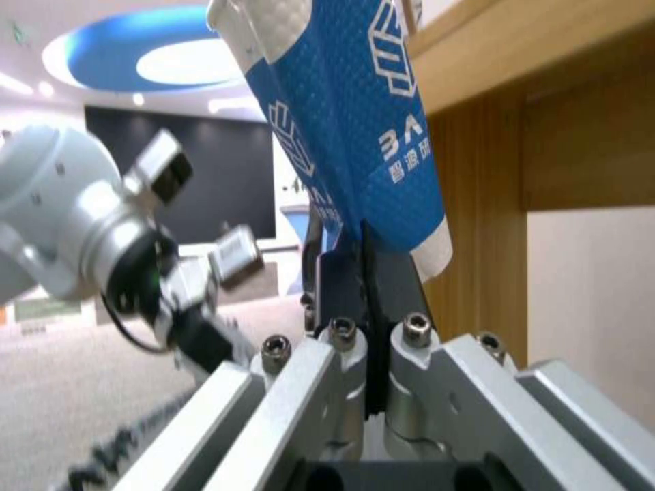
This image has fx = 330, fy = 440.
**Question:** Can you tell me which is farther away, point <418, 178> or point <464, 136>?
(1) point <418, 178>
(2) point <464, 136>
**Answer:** (2)

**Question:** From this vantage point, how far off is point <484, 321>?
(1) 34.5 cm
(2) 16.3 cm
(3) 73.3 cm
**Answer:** (3)

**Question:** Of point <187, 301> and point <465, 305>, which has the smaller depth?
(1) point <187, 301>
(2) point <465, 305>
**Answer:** (1)

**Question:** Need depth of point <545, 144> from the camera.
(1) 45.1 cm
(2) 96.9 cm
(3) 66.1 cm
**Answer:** (3)

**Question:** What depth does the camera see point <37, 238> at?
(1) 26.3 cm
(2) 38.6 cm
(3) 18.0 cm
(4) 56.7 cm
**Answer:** (1)

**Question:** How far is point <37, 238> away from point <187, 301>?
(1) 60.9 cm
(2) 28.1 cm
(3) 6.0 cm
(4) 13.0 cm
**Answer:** (4)

